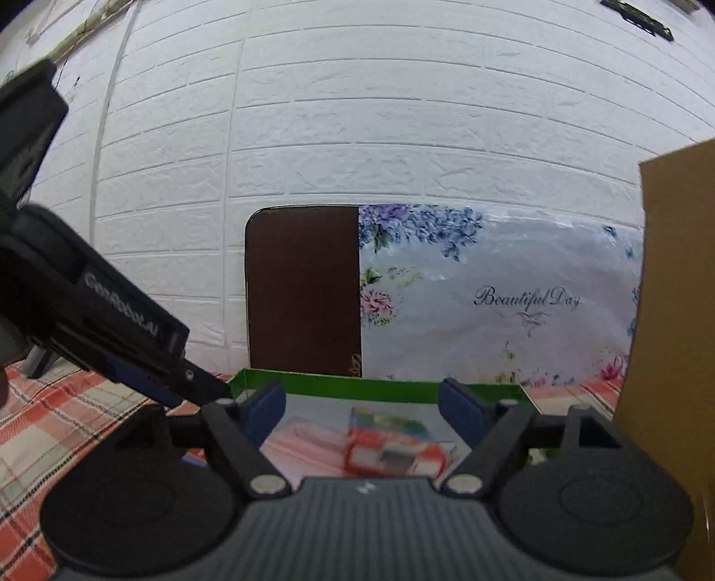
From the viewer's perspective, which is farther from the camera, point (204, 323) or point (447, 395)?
point (204, 323)

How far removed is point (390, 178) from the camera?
0.431 m

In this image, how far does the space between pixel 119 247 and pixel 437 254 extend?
53.8cm

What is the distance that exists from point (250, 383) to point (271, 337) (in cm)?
16.3

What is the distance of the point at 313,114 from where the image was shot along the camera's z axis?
421 millimetres

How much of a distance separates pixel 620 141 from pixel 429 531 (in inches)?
24.78

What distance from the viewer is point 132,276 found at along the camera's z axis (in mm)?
491

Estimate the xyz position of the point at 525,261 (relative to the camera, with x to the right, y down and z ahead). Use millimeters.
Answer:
(222, -68, 410)

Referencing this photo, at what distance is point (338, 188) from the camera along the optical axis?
43.9 centimetres

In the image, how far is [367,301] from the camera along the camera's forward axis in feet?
1.431

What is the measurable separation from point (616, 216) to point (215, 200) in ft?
2.066

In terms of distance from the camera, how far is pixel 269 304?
18.08 inches

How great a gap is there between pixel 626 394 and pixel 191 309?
56.6cm

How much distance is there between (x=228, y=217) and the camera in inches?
18.04

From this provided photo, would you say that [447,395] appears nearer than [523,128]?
Yes

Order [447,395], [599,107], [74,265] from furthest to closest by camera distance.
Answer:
[599,107]
[447,395]
[74,265]

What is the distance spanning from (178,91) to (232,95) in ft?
0.396

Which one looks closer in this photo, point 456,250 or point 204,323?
point 456,250

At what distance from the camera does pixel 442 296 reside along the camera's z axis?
0.427 meters

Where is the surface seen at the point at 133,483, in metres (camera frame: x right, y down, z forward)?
(-0.044, 0.034, 0.048)

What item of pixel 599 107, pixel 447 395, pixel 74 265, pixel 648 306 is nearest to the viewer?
pixel 74 265

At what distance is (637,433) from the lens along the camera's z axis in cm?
17.1

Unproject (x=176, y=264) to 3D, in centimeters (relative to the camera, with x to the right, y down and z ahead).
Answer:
(-29.7, -7.7, 47.8)
